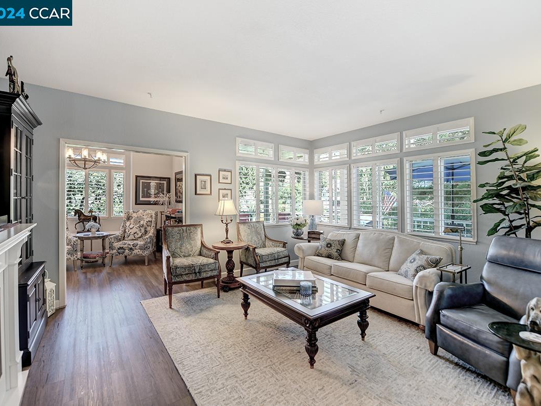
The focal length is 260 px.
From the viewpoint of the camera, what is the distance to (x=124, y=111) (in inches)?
152

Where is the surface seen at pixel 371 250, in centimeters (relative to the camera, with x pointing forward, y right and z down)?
(404, 156, 73)

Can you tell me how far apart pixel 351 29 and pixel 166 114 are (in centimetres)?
312

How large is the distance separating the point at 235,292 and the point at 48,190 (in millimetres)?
2851

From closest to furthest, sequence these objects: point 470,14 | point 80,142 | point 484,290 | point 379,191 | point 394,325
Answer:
point 470,14 → point 484,290 → point 394,325 → point 80,142 → point 379,191

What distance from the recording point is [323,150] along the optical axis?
5.78 meters

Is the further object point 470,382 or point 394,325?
point 394,325

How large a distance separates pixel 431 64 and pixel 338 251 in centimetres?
282

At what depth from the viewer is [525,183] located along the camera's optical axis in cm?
284

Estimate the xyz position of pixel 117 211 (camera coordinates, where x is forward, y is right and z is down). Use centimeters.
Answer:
(716, -413, 22)

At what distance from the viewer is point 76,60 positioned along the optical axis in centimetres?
264

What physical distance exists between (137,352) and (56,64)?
2.99 m

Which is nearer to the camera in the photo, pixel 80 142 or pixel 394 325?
pixel 394 325

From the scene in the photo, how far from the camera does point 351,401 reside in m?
1.86

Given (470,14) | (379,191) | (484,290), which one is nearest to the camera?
(470,14)

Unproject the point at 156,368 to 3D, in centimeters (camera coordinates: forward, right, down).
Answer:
(227, -98, 142)

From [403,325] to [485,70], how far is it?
9.66 ft

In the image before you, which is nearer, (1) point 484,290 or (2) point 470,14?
(2) point 470,14

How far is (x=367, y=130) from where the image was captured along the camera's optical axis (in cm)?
493

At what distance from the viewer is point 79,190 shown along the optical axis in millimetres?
6744

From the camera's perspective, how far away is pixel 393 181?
4542 millimetres

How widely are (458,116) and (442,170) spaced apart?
2.56 ft

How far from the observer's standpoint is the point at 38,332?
8.59 feet
